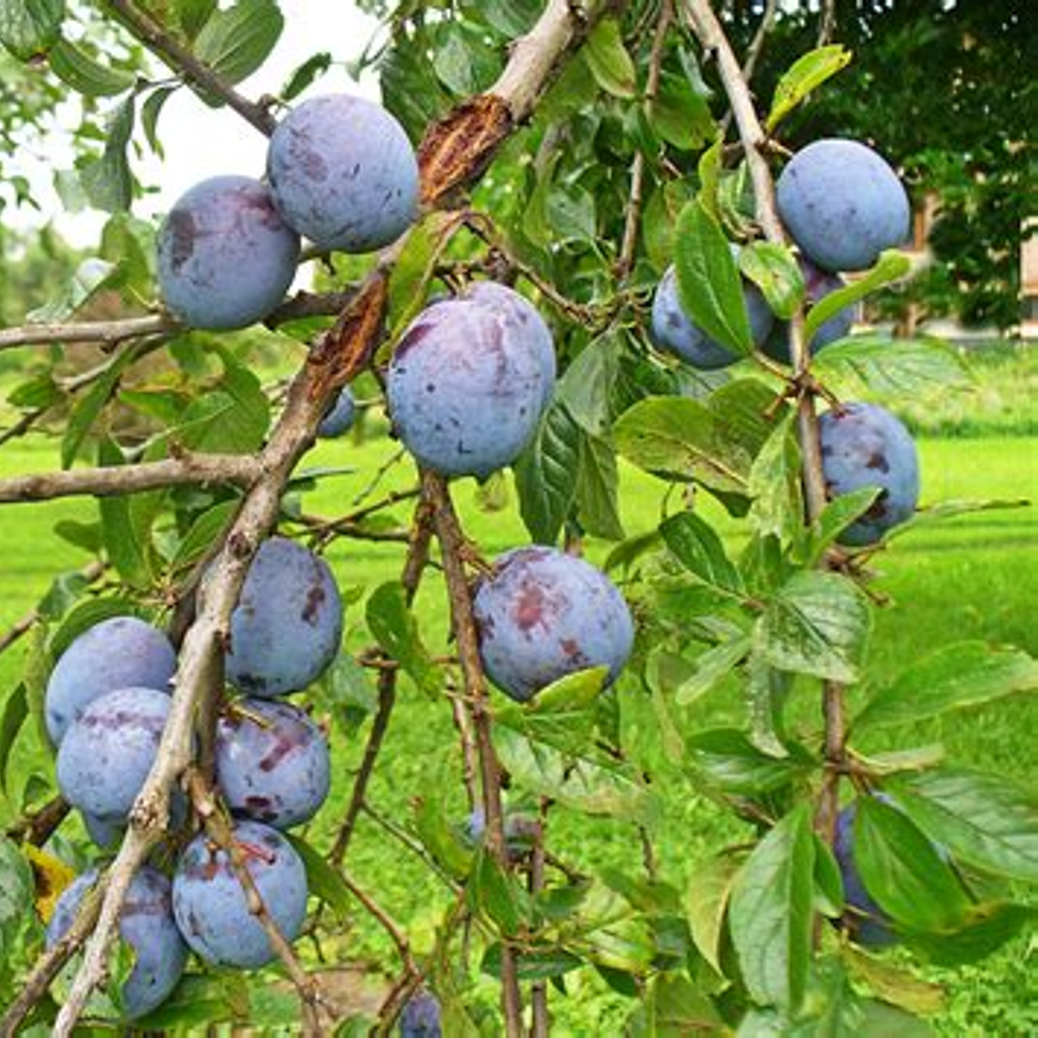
measured depth of the green leaf at (776, 913) (millimetres) = 474
farther object (pixel (738, 752) | pixel (609, 621)) = pixel (609, 621)
camera depth of the cluster of plums at (247, 767) (millimetres) = 559
3D distance between the green leaf at (776, 913) and pixel (738, 752) (millimetres) = 39
